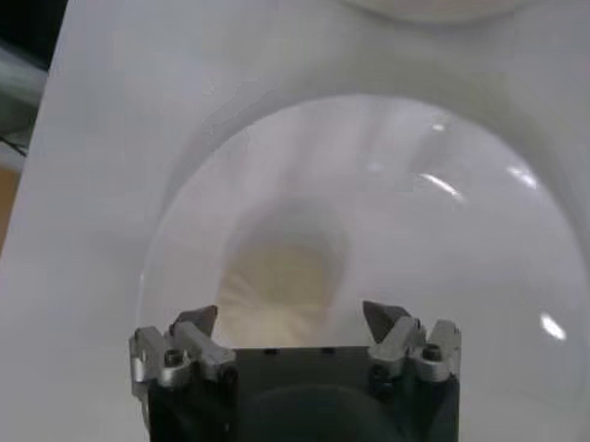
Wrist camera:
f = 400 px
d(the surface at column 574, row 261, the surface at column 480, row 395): 118 mm.
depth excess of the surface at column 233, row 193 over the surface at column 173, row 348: 125 mm.
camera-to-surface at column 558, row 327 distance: 291 mm.
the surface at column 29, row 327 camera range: 287 mm.
